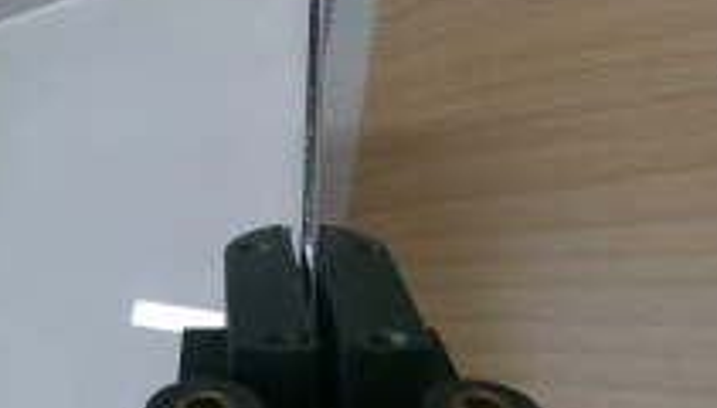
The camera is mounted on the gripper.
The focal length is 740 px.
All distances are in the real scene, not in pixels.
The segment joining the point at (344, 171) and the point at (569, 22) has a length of 2.5 in.
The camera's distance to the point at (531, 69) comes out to 7.4 in.
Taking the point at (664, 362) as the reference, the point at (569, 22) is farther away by 1.8 in.
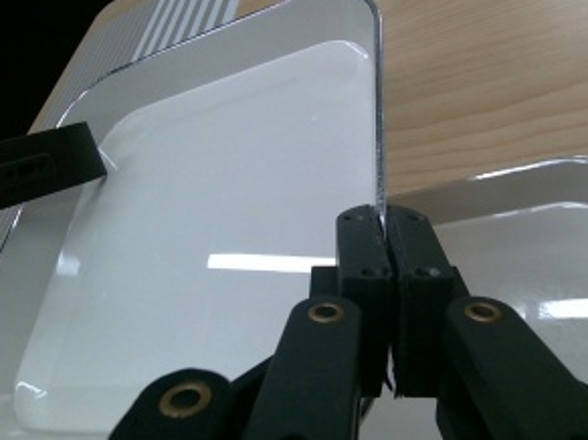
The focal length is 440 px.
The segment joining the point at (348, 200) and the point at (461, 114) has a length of 3.9 in.
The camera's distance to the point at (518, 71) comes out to 7.9 in.
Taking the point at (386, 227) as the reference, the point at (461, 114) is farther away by 4.5 in.
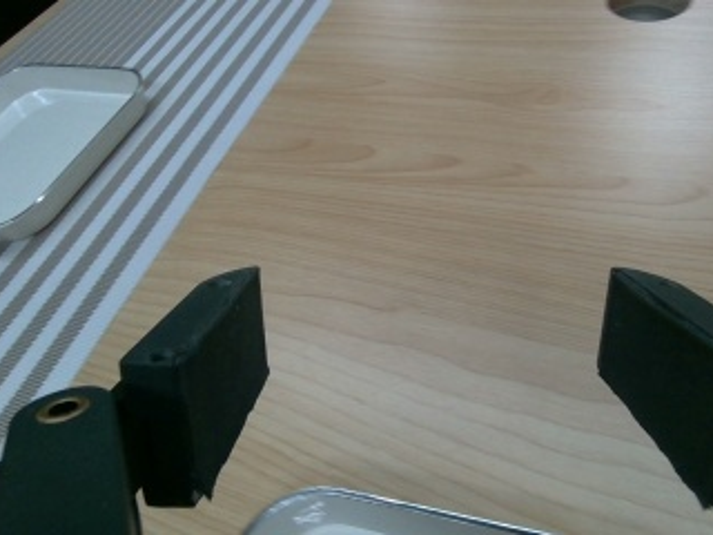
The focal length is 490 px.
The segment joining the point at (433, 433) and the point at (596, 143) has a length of 6.6 in.
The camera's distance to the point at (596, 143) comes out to 9.4 in.
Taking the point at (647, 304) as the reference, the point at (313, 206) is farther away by 7.3 in.
